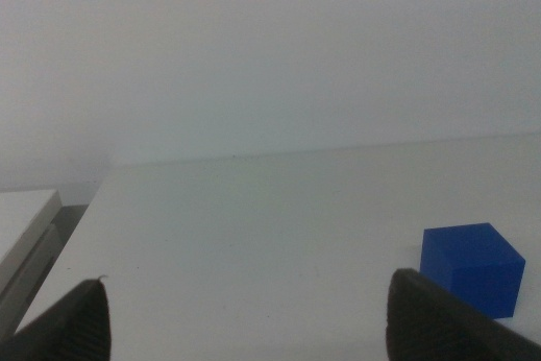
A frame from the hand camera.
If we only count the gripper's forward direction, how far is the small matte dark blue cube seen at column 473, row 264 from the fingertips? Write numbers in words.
eighteen centimetres

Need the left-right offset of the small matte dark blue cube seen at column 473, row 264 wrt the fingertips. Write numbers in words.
sixteen centimetres right

